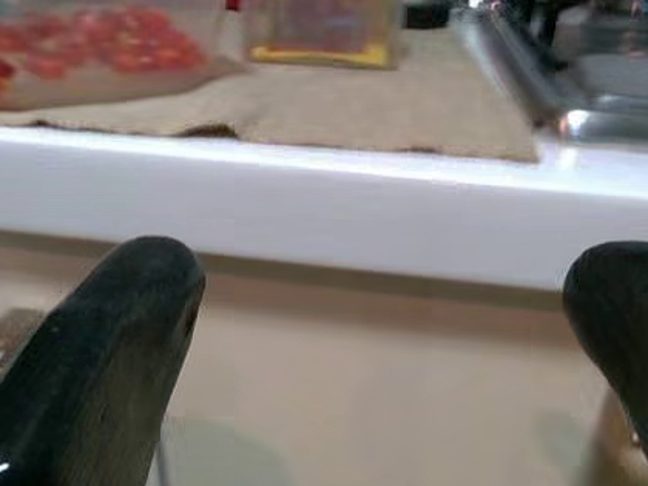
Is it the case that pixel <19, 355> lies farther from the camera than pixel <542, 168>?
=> no
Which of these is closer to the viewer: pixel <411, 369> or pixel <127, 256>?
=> Pretty sure it's pixel <127, 256>.
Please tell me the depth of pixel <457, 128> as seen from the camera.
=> 246 millimetres or so.
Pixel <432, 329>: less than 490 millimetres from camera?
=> yes
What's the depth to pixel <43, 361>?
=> Its depth is about 64 millimetres.
